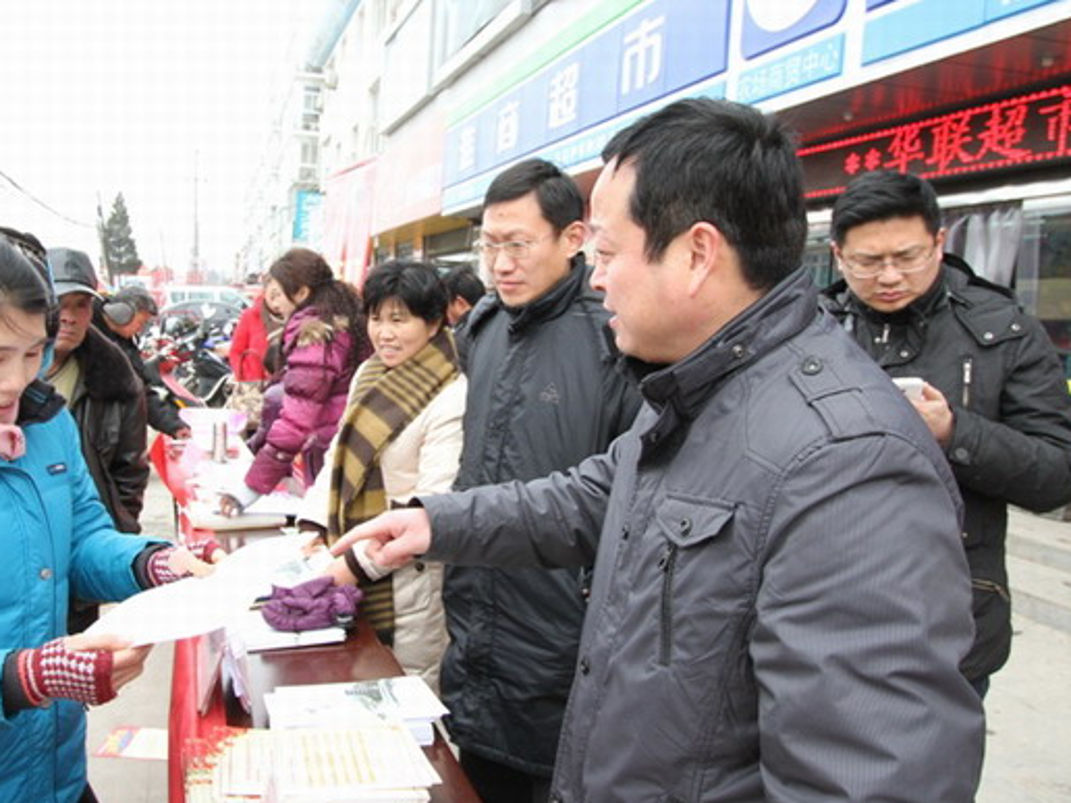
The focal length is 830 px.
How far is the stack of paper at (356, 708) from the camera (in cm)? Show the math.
Opposite edges: (267, 693), (446, 715)
Physical size ≈ 35.8 cm
Size in pixels = √((446 - 267)² + (715 - 693)²) = 180 px
Depth = focal length × physical size / size in pixels = 830 × 35.8 / 180 = 165.1 cm
